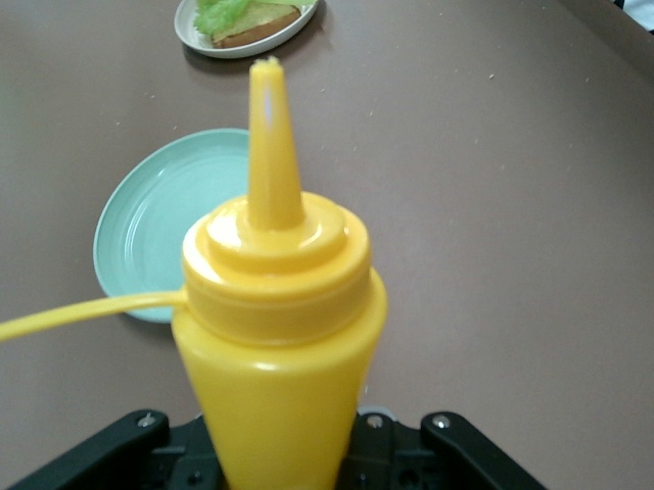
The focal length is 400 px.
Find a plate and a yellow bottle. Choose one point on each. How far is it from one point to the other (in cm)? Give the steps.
Plate: pixel (198, 170), depth ≈ 40.3 cm
Yellow bottle: pixel (278, 326), depth ≈ 8.0 cm
Difference in the image plane ≈ 15.5 cm
Depth difference = 40.3 - 8.0 = 32.3 cm
Total distance = √(difference in the image plane² + depth difference²) = √(15.5² + 32.3²) = 35.8 cm
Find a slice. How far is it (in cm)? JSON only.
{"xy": [264, 19], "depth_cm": 48.4}
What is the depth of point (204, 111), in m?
0.46
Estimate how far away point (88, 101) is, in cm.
51.4
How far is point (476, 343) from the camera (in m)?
0.28
